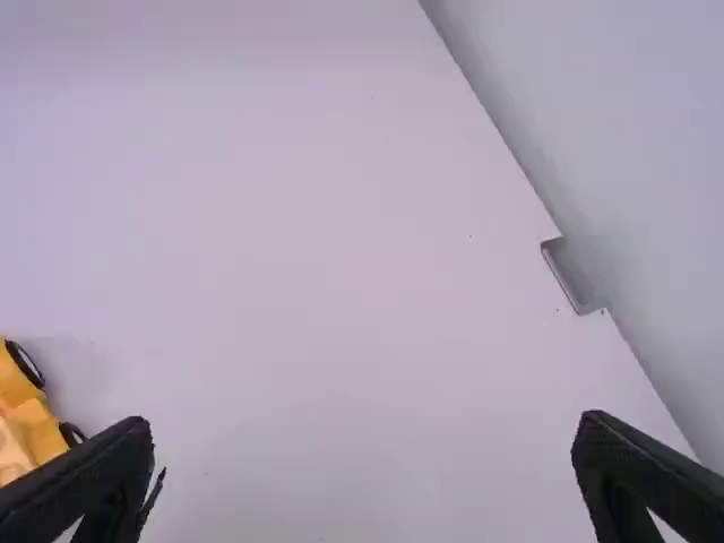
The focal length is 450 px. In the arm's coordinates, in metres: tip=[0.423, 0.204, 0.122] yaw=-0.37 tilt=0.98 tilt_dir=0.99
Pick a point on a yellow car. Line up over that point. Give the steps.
Yellow car: pixel (34, 436)
Where the gripper would land: (277, 484)
Gap right in the image: about -0.106 m
Gap up in the image: about 0.014 m
Image right, in the arm's axes = (cos(yaw), sin(yaw)) = (cos(-0.37), sin(-0.37)) = (0.932, -0.362)
Image up, in the arm's axes = (-sin(yaw), cos(yaw)) = (0.362, 0.932)
Move = gap right * image right + gap up * image up = -0.106 * (0.932, -0.362) + 0.014 * (0.362, 0.932) = (-0.094, 0.051) m
New position = tip + move = (0.423, 0.204) + (-0.094, 0.051) = (0.329, 0.255) m
Distance to move = sqrt((-0.094)^2 + 0.051^2) = 0.107 m
Lined up before moving (within 0.02 m)? 0.107 >= 0.02, so no
